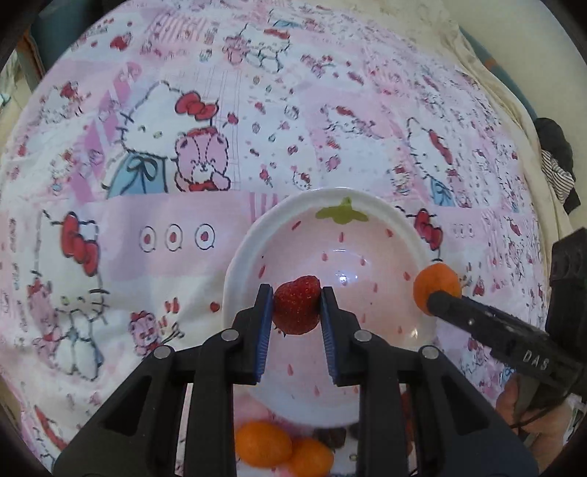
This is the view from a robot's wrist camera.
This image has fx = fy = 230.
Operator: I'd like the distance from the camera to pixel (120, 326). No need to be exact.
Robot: About 12 centimeters
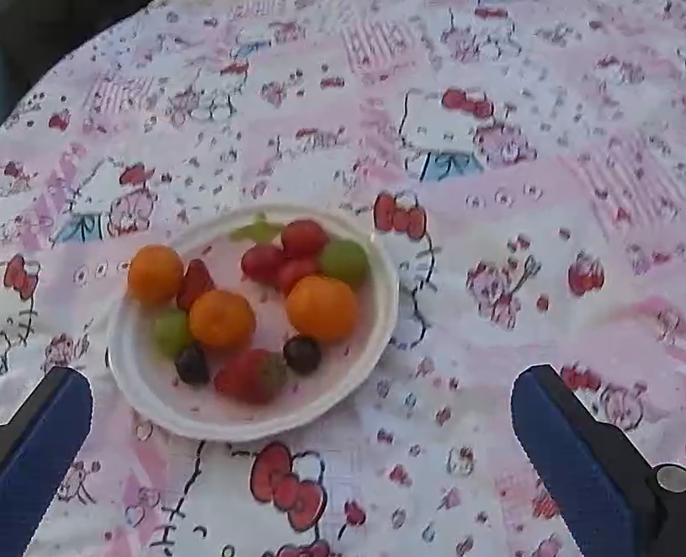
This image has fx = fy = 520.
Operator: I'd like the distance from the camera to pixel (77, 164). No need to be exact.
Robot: About 49 centimeters
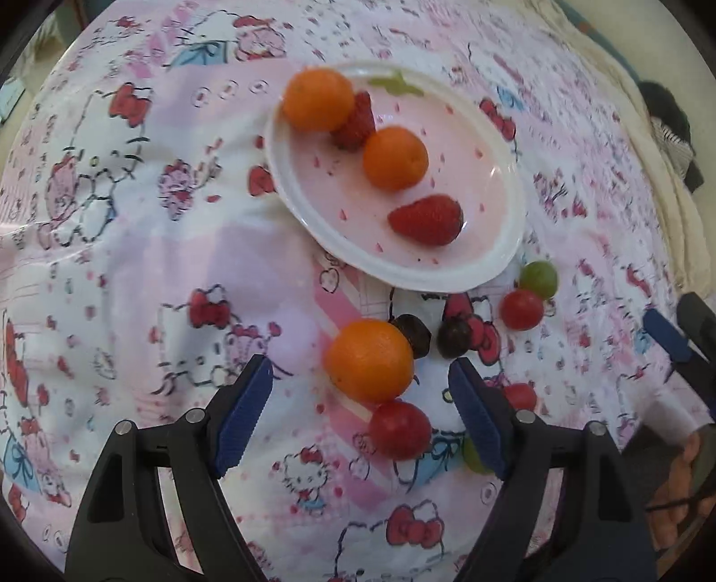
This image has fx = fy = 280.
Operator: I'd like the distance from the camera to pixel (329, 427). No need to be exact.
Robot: About 13 centimeters
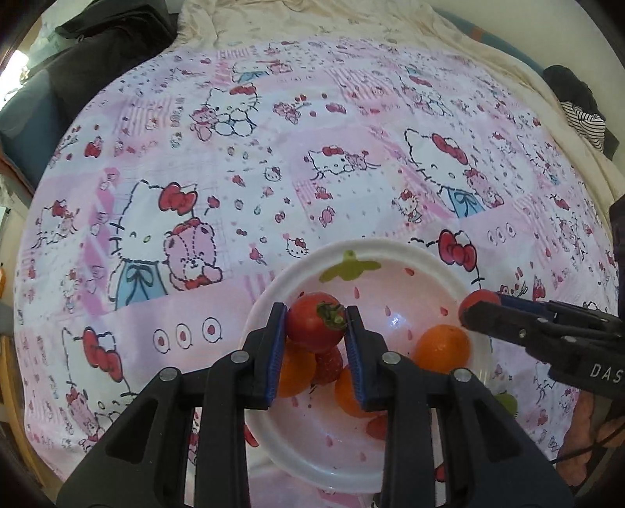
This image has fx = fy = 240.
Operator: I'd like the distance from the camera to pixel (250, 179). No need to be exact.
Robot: About 22 centimeters
